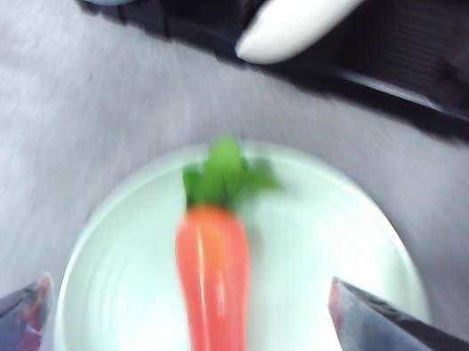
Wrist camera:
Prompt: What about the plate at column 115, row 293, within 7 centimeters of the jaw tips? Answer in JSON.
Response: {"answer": false}

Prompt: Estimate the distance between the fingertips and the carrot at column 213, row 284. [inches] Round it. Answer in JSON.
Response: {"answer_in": 3}

